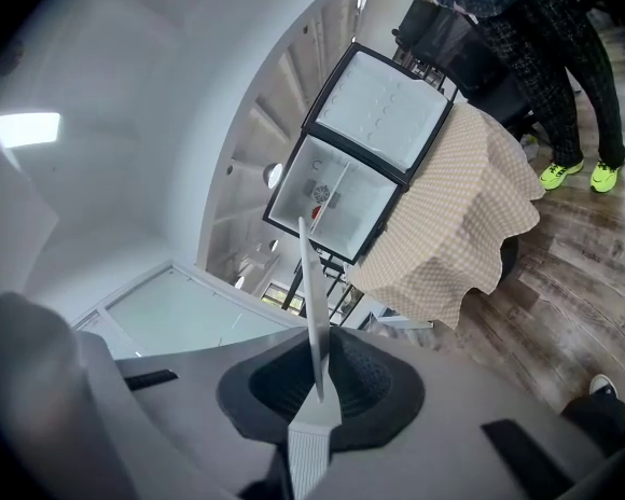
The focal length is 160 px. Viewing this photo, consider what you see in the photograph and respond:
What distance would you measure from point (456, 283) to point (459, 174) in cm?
33.5

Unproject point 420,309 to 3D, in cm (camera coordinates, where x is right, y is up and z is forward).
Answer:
(40.7, -22.9, 51.8)

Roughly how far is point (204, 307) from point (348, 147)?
1.790m

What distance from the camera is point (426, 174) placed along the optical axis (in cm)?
48.0

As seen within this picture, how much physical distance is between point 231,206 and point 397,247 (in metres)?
4.305

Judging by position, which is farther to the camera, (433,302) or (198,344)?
(198,344)

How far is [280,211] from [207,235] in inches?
59.89

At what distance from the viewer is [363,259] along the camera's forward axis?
29.64 inches

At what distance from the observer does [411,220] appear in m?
0.487

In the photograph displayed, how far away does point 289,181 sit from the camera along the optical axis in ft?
2.212

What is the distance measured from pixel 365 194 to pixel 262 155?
447.0 cm

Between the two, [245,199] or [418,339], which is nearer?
[418,339]

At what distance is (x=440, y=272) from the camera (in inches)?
14.79

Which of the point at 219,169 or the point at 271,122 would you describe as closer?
the point at 219,169

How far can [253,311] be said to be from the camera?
1.670 m

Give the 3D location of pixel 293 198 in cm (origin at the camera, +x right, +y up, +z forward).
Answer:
(-10.4, 27.7, 85.8)

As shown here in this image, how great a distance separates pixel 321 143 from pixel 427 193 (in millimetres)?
439

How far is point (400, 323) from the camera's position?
3.590 ft

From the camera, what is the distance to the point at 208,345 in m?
1.150

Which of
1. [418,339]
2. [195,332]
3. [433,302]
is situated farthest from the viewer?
[195,332]

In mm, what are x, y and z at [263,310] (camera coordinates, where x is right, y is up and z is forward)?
(-537, -657, 1677)

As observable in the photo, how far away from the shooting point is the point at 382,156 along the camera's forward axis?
20.42 inches

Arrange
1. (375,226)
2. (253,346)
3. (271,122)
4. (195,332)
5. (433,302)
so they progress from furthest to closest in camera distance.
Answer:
(271,122) → (195,332) → (375,226) → (433,302) → (253,346)
